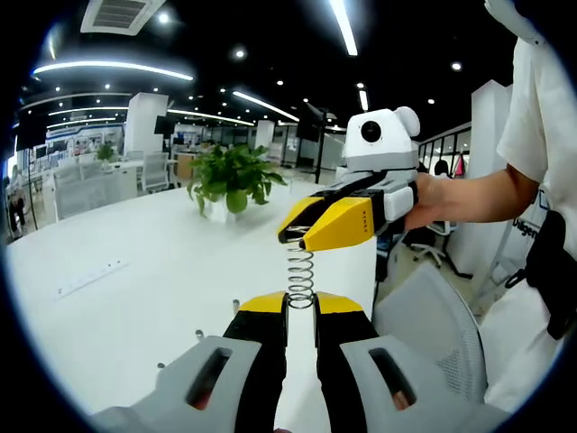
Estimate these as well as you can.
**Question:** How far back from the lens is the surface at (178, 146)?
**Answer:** The distance from the camera to the surface at (178, 146) is 488.0 centimeters.

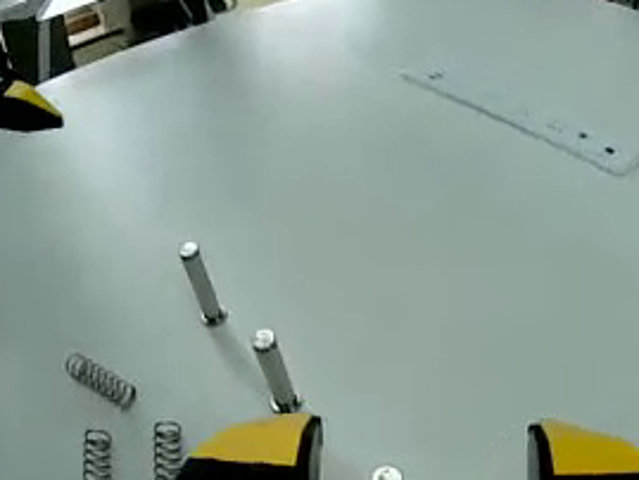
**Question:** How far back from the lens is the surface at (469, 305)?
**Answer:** The distance from the camera to the surface at (469, 305) is 30.8 centimeters.

